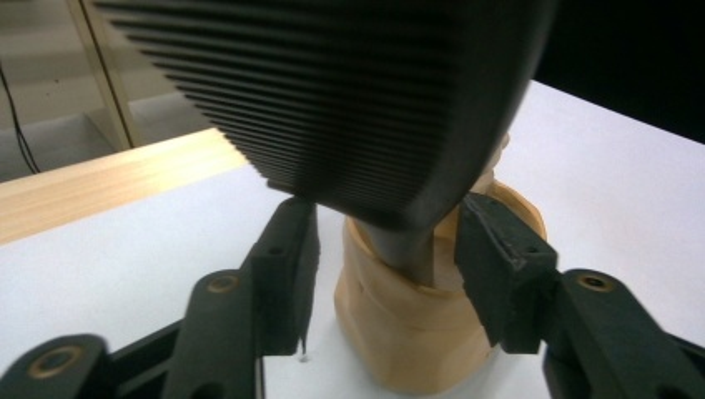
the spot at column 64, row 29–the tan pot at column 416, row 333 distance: 130.3 cm
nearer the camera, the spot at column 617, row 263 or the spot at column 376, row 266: the spot at column 376, row 266
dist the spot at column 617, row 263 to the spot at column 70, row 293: 32.1 cm
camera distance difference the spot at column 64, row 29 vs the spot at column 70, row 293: 81.0 cm
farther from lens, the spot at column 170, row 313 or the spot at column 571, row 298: the spot at column 170, row 313
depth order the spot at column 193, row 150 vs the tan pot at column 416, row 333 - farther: the spot at column 193, row 150
